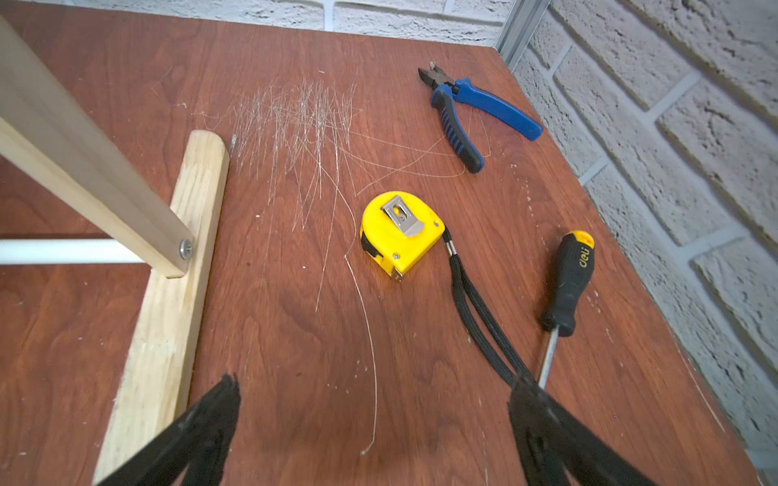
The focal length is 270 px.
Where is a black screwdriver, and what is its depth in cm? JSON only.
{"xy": [568, 282], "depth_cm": 21.0}
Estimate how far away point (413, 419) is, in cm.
16.0
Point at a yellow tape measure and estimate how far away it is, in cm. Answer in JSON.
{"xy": [400, 235], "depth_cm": 19.5}
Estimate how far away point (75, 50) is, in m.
0.27
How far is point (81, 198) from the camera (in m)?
0.11
